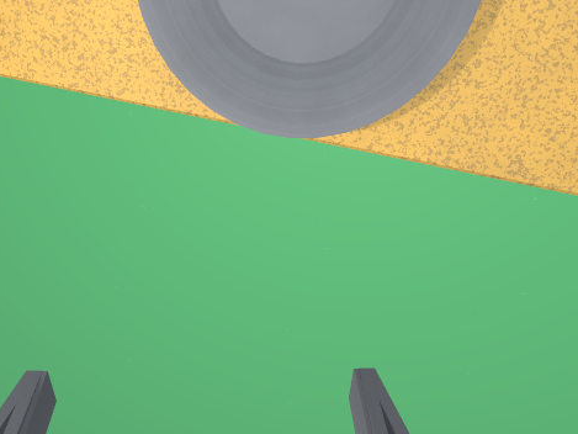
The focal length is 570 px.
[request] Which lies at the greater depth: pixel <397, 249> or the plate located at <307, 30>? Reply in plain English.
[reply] I'd go with pixel <397, 249>.
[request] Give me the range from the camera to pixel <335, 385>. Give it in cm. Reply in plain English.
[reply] Pixel <335, 385> sits about 119.9 cm away.
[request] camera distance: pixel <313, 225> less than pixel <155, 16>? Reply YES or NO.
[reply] NO.
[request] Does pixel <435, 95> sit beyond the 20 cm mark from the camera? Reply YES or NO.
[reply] YES.
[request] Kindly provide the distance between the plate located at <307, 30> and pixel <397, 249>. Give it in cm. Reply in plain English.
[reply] Roughly 80.7 cm.
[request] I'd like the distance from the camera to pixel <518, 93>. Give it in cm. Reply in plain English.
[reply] It's roughly 31.9 cm from the lens.
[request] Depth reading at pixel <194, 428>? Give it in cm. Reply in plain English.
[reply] About 128.7 cm from the camera.
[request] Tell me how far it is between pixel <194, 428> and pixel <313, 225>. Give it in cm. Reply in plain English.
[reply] Approximately 58.1 cm.
